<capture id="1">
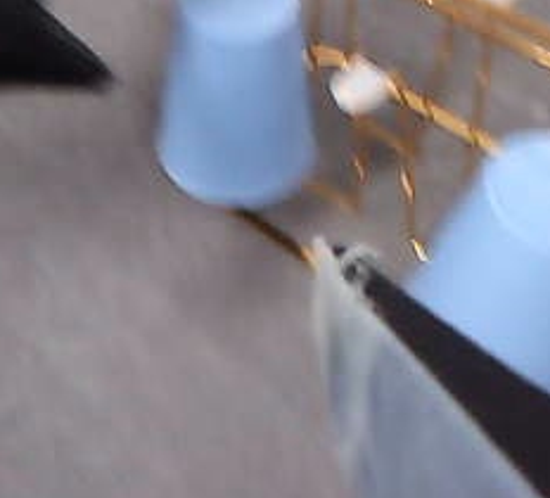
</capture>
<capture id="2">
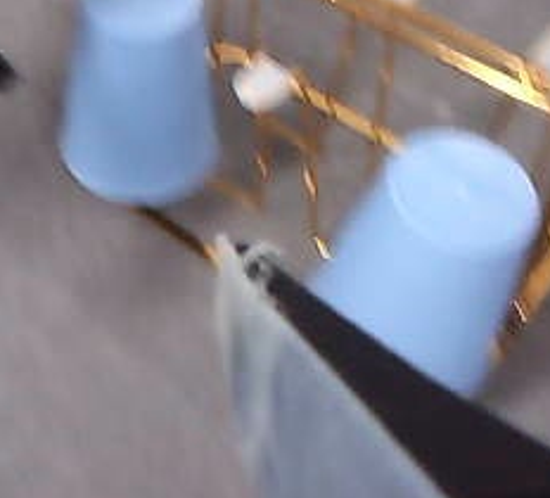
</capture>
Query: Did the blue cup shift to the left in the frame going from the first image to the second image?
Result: yes
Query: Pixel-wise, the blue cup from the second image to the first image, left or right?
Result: right
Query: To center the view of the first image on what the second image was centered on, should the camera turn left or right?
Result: right
